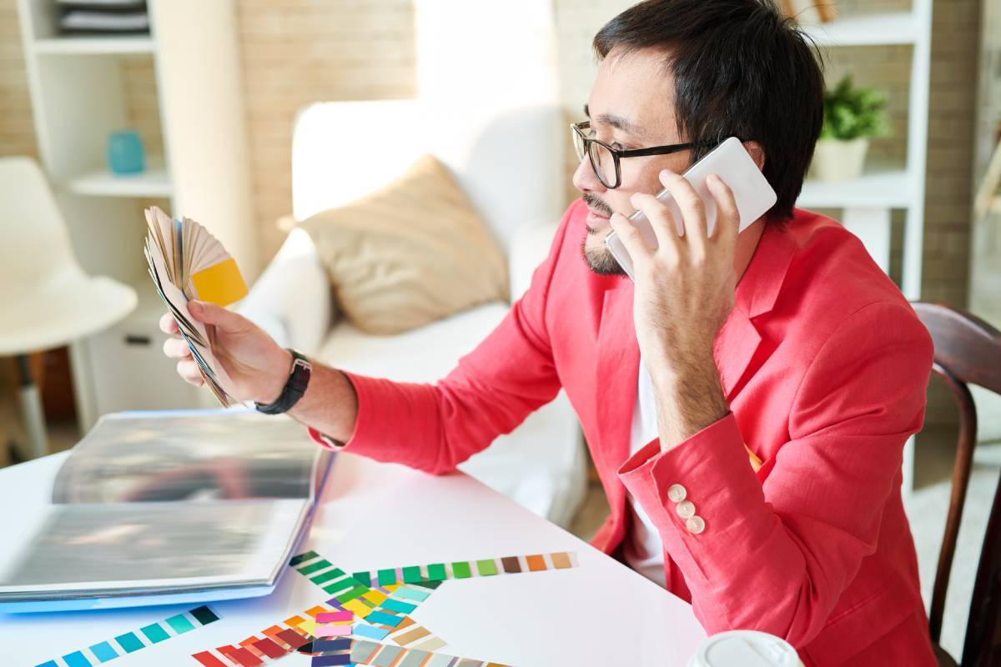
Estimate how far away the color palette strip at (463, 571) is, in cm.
103.4
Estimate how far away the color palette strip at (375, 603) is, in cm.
98.3
